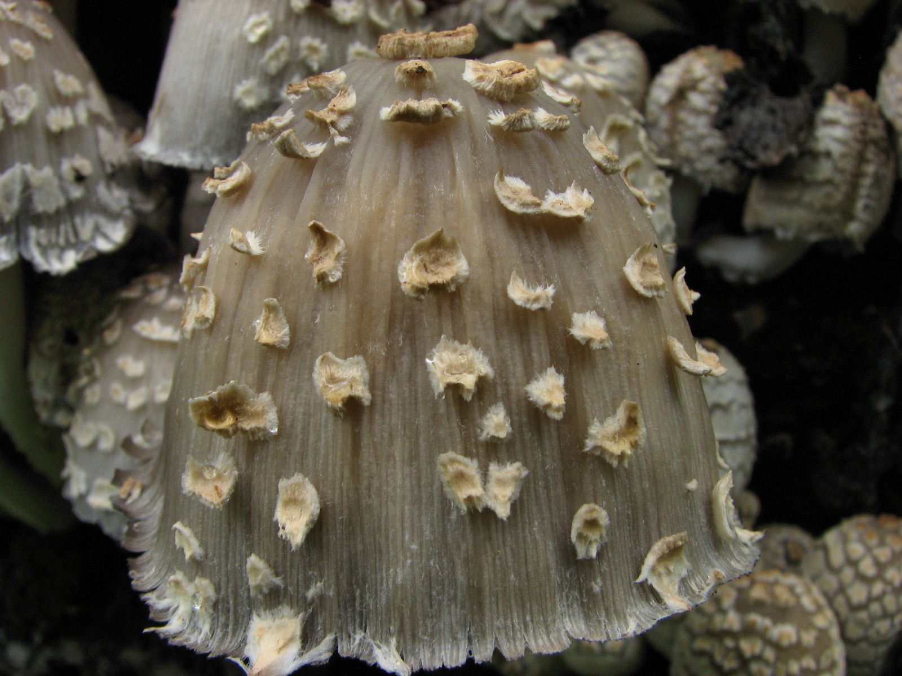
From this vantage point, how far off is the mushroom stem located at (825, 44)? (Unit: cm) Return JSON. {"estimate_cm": 11.5}
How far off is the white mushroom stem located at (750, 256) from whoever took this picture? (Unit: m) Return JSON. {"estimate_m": 0.116}
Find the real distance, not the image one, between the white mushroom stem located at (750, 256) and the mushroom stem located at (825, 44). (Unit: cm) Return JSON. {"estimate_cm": 2.8}
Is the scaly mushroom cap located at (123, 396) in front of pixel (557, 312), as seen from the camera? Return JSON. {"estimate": false}
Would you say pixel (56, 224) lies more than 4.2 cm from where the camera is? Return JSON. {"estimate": true}
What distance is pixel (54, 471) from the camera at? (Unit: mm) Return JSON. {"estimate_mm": 114}
